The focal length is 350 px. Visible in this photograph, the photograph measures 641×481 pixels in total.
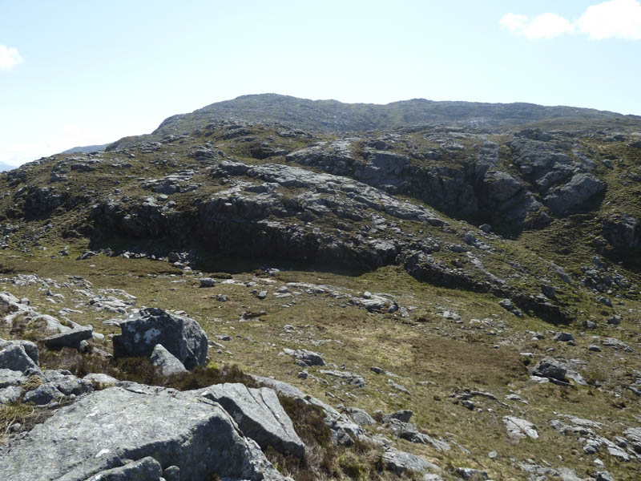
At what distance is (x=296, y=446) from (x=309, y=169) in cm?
7075

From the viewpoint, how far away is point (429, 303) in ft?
133

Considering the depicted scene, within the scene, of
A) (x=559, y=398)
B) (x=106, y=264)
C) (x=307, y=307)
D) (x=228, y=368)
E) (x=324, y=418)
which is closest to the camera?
(x=324, y=418)

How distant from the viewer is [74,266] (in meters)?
46.4

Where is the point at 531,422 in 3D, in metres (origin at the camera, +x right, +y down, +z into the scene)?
(11.98, 10.30, 19.61)

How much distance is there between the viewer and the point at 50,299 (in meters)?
25.2

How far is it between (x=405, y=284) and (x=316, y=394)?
32151 mm

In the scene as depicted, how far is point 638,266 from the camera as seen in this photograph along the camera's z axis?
5256 centimetres

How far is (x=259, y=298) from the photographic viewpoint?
39281 millimetres

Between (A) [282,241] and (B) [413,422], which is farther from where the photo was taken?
(A) [282,241]

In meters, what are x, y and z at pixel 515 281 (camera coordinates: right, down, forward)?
(25.70, 5.43, 45.50)

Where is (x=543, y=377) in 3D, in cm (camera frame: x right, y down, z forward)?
(1653, 1012, 2559)

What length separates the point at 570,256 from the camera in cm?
5566

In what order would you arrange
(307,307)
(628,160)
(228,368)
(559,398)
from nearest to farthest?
1. (228,368)
2. (559,398)
3. (307,307)
4. (628,160)

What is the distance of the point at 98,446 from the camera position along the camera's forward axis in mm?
6242

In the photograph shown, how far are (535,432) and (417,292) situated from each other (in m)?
26.3

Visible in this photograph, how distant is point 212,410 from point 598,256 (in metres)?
65.6

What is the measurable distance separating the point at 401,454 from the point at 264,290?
99.9 ft

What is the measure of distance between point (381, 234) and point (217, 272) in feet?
85.9

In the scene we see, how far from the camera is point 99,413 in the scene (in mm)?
7234

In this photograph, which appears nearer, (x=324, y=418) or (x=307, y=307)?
(x=324, y=418)

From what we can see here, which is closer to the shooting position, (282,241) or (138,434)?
(138,434)

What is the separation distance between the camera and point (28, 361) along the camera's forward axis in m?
9.61
